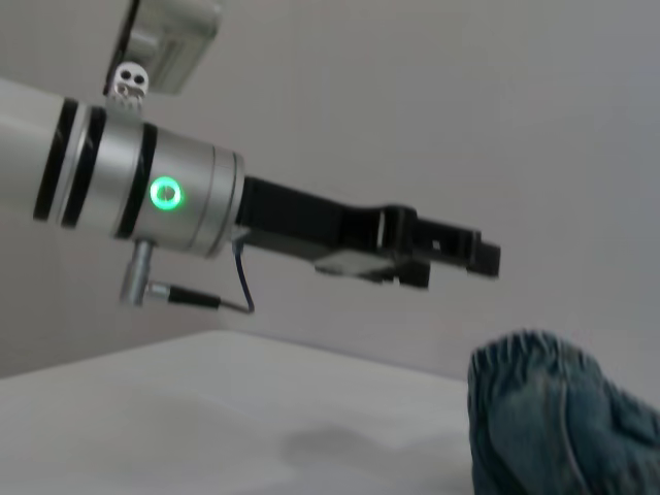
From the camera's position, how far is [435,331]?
0.586 m

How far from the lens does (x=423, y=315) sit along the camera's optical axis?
59.3cm

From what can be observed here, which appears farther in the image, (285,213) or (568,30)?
(568,30)

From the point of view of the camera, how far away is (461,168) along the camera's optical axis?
0.554 m

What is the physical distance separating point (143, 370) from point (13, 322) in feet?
1.773

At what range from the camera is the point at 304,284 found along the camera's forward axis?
68.7cm

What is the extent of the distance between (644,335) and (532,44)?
24.2 centimetres

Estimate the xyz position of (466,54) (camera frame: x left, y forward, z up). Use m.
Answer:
(-0.113, 0.546, 0.170)

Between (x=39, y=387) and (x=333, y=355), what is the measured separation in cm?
27.9

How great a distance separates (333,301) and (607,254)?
0.286 metres

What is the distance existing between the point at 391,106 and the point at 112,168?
1.286 ft

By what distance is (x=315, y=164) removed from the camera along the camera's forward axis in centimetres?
66.0

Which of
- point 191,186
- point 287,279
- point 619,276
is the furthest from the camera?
point 287,279

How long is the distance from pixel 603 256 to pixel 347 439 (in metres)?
0.236

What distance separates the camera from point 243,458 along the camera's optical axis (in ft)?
1.357

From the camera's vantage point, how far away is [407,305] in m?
0.604

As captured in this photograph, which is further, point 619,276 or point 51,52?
point 51,52

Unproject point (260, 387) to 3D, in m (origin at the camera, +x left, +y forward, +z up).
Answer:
(0.068, 0.556, -0.123)

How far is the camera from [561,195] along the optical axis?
494 millimetres

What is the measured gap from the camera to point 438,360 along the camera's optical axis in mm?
588

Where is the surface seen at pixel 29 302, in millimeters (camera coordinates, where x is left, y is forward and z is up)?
(494, 1012, -86)

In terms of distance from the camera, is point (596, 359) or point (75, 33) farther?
point (75, 33)

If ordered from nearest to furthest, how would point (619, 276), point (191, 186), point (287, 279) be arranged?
point (191, 186) → point (619, 276) → point (287, 279)
